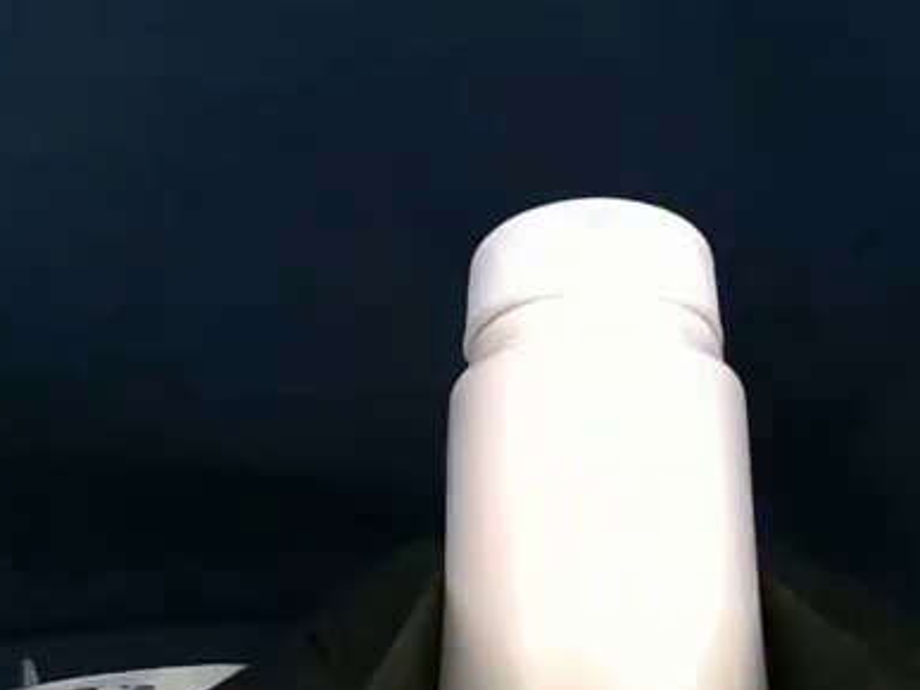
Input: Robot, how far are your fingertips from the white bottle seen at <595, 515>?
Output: Around 0.025 m, I'd say.
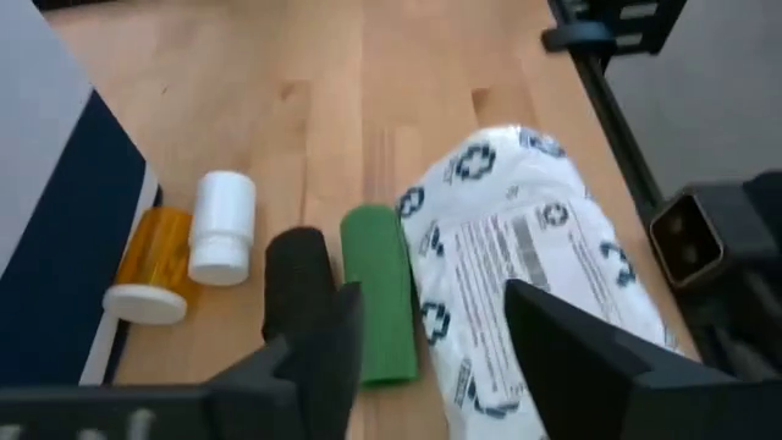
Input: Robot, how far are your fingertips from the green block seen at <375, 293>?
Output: Around 0.116 m, I'd say.
